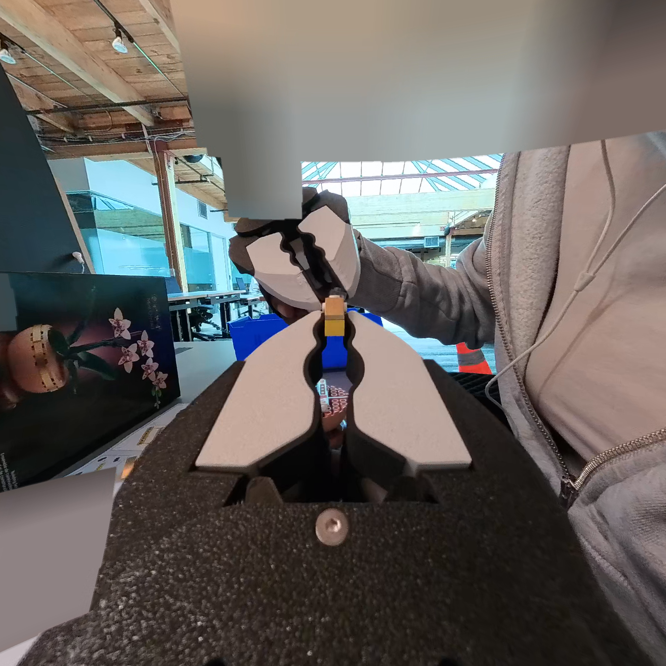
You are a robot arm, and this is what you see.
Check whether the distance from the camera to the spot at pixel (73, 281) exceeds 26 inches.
nope
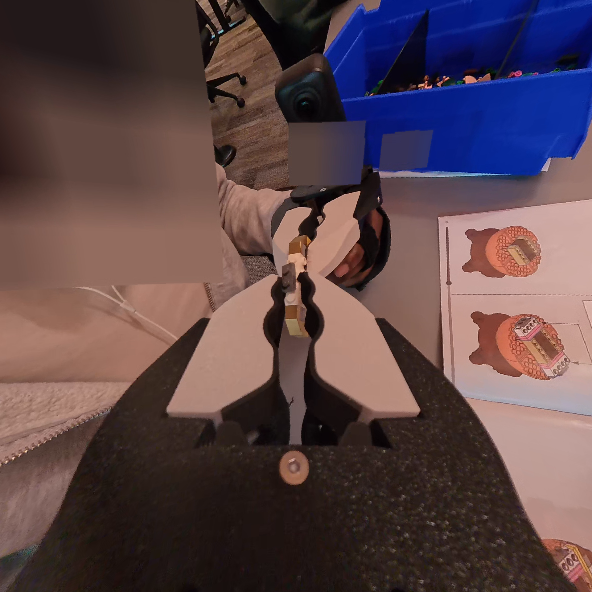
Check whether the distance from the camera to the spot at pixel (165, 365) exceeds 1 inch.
yep
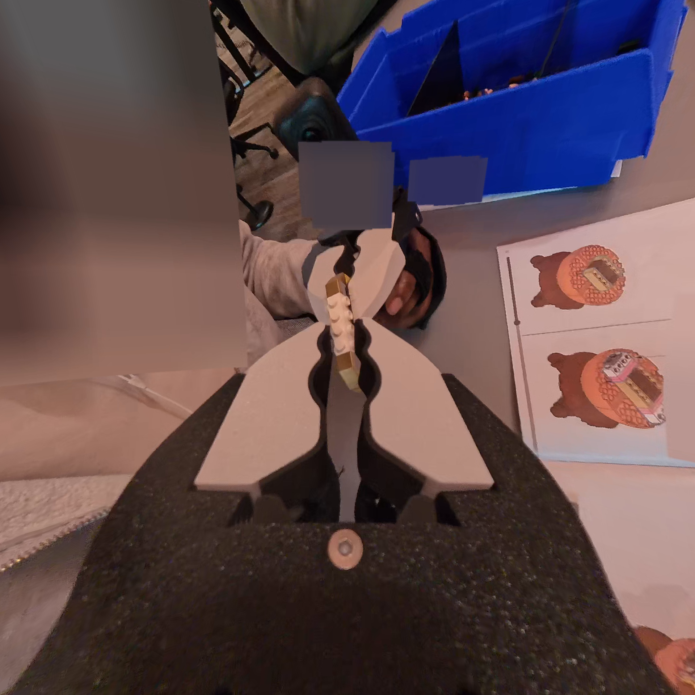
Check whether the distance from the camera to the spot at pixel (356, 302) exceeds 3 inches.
yep
